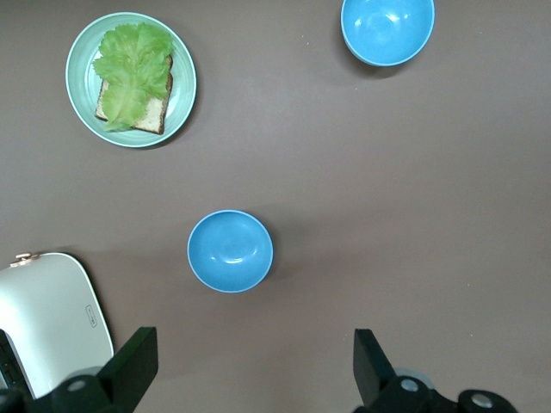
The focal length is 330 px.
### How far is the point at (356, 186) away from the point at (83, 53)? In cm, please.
48.0 cm.

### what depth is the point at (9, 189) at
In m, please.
0.556 m.

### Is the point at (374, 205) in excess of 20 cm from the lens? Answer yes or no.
Yes.

